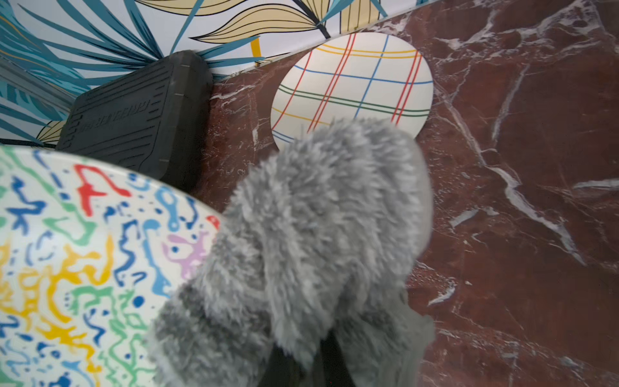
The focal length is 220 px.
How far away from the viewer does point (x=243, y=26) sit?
approx. 0.423 meters
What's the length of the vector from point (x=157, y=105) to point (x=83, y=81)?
approx. 0.303 meters
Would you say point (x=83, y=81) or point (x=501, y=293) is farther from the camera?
point (x=83, y=81)
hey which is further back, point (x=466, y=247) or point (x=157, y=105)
point (x=157, y=105)
